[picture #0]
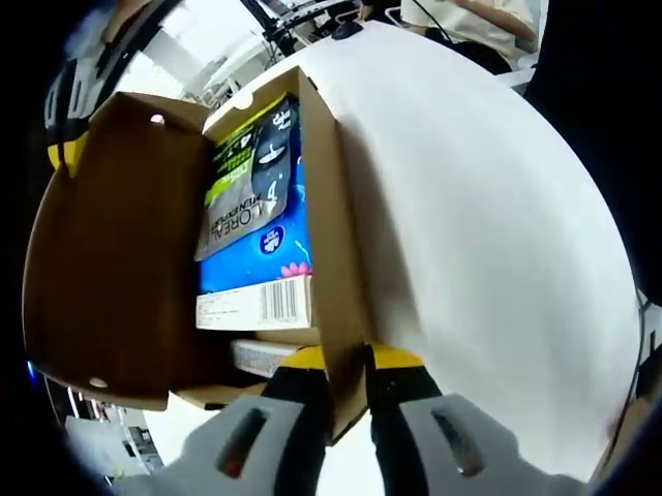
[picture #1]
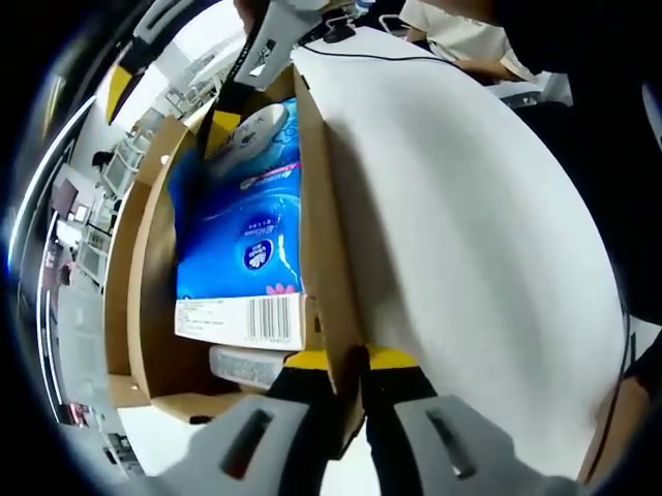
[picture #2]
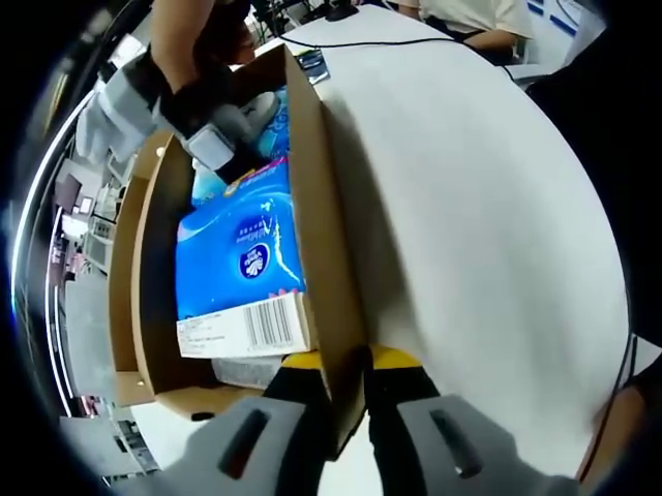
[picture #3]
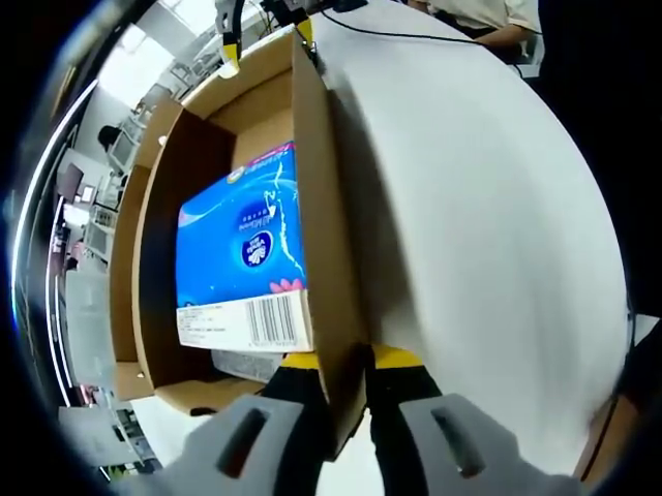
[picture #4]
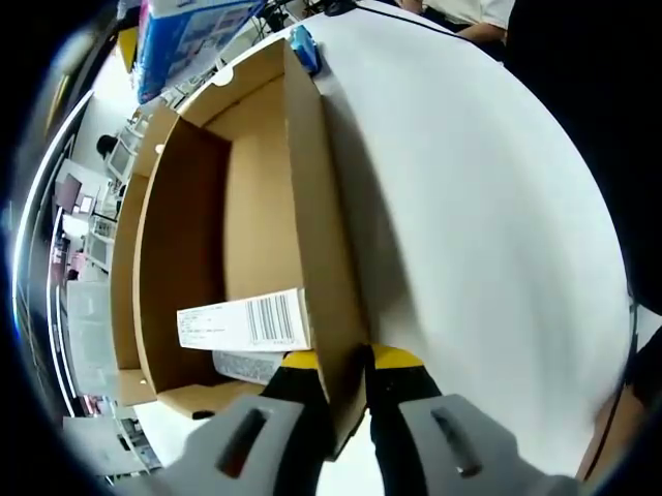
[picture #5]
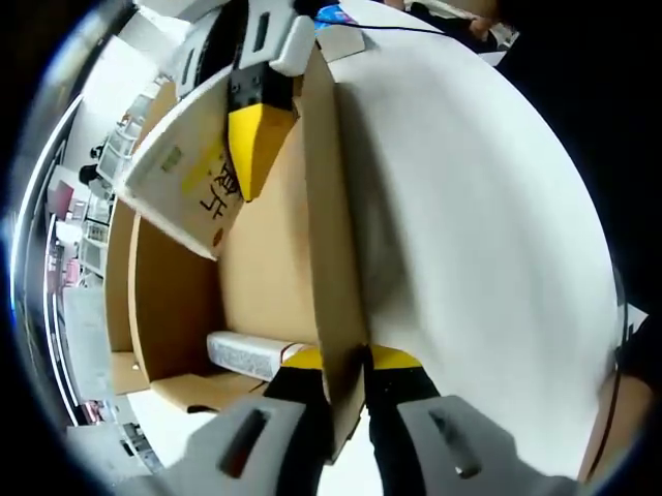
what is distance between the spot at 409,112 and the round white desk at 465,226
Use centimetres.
11.4 centimeters
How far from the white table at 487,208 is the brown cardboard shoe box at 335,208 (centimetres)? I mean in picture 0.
12.4 centimeters
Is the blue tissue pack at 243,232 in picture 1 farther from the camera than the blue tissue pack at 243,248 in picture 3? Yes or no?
yes
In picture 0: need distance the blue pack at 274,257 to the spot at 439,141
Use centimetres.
18.5 centimeters
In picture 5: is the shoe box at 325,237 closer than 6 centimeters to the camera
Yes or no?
no
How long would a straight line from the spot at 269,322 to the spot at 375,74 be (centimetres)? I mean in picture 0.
35.1 centimeters
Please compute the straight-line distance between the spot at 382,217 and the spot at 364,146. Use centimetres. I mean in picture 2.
7.2 centimeters
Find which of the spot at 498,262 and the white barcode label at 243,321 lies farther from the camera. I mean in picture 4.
the spot at 498,262
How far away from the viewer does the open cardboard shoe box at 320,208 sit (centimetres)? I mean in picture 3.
10.7 centimeters
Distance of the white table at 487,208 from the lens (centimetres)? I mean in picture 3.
13.3 centimeters
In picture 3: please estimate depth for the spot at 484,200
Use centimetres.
13.4 centimeters
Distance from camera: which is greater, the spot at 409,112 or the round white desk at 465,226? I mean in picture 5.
the spot at 409,112
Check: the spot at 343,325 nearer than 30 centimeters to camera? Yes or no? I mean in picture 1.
yes
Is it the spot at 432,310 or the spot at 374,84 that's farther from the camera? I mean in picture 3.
the spot at 374,84
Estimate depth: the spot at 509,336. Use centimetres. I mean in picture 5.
11.3 centimeters
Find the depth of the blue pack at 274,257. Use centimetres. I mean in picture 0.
13.5 centimeters
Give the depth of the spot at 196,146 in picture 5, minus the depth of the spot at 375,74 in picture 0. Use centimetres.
-18.6 centimeters
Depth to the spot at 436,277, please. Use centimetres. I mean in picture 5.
13.7 centimeters
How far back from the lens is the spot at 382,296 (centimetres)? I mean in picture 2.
14.7 centimeters
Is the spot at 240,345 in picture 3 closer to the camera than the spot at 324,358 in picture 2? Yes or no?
no
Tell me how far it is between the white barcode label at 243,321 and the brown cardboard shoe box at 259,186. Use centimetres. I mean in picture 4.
14.6 centimeters
